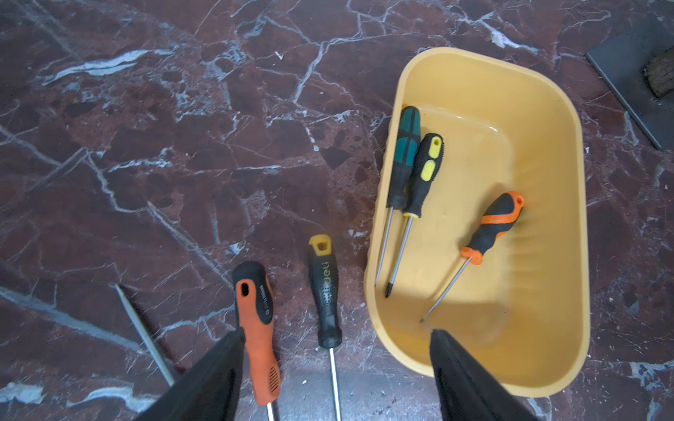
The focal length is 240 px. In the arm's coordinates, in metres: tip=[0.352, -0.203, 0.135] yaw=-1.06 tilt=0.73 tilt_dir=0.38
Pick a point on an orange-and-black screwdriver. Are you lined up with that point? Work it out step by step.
Orange-and-black screwdriver: at (253, 290)
Spot straight below the gripper: (321, 307)
Gap right in the picture ≈ -0.053 m
Gap up in the picture ≈ 0.014 m
Picture right, in the arm's axes = (cos(yaw), sin(yaw)) = (cos(-1.06), sin(-1.06)) = (0.489, -0.872)
Picture up, in the arm's axes = (-sin(yaw), cos(yaw)) = (0.872, 0.489)
Move = gap right × picture right + gap up × picture up = -0.053 × (0.489, -0.872) + 0.014 × (0.872, 0.489) = (-0.014, 0.053) m
New position = tip + move = (0.352, -0.203) + (-0.014, 0.053) = (0.338, -0.150) m
Distance to move = √((-0.014)² + 0.053²) = 0.055 m
Lined up (within 0.02 m)? 0.055 ≥ 0.02, so no
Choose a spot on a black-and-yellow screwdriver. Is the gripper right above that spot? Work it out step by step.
Black-and-yellow screwdriver: at (431, 146)
Spot straight below the gripper: (321, 307)
Gap right in the picture ≈ 0.104 m
Gap up in the picture ≈ 0.137 m
Picture right, in the arm's axes = (cos(yaw), sin(yaw)) = (cos(-1.06), sin(-1.06)) = (0.489, -0.872)
Picture up, in the arm's axes = (-sin(yaw), cos(yaw)) = (0.872, 0.489)
Move = gap right × picture right + gap up × picture up = 0.104 × (0.489, -0.872) + 0.137 × (0.872, 0.489) = (0.170, -0.024) m
New position = tip + move = (0.352, -0.203) + (0.170, -0.024) = (0.522, -0.227) m
Distance to move = √(0.170² + (-0.024)²) = 0.172 m
Lined up (within 0.02 m)? 0.172 ≥ 0.02, so no
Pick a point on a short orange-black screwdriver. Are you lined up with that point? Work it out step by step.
Short orange-black screwdriver: at (504, 211)
Spot straight below the gripper: (321, 307)
Gap right in the picture ≈ 0.171 m
Gap up in the picture ≈ 0.078 m
Picture right, in the arm's axes = (cos(yaw), sin(yaw)) = (cos(-1.06), sin(-1.06)) = (0.489, -0.872)
Picture up, in the arm's axes = (-sin(yaw), cos(yaw)) = (0.872, 0.489)
Move = gap right × picture right + gap up × picture up = 0.171 × (0.489, -0.872) + 0.078 × (0.872, 0.489) = (0.152, -0.111) m
New position = tip + move = (0.352, -0.203) + (0.152, -0.111) = (0.504, -0.314) m
Distance to move = √(0.152² + (-0.111)²) = 0.188 m
Lined up (within 0.02 m)? 0.188 ≥ 0.02, so no
